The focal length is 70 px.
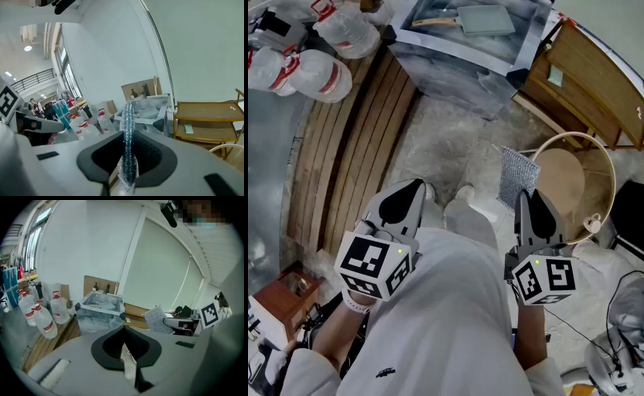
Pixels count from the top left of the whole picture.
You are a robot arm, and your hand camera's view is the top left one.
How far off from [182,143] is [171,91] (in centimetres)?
84.1

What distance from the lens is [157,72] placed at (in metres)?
0.764

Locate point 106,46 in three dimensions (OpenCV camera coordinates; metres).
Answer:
(-0.271, -0.857, 1.100)

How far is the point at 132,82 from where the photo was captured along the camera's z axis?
1032mm

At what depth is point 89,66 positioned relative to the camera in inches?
62.92

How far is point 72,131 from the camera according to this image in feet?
6.039

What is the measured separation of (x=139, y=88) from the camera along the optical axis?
98.8cm

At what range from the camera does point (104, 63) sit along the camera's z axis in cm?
128.0

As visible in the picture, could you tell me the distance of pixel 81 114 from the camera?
1.400 m

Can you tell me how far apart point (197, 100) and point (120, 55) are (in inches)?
46.41

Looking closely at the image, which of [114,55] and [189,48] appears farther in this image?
[114,55]

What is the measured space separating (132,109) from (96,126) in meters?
1.593

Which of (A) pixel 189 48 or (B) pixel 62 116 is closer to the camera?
(A) pixel 189 48

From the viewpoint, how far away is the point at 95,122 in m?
1.534

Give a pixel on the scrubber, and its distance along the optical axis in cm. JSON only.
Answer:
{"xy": [127, 136], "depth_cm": 10.1}

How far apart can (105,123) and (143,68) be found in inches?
39.41

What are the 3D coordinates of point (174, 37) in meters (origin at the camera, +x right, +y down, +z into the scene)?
(0.568, -0.663, 0.561)

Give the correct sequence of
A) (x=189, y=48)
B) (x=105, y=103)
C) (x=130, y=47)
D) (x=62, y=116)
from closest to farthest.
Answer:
1. (x=189, y=48)
2. (x=130, y=47)
3. (x=105, y=103)
4. (x=62, y=116)
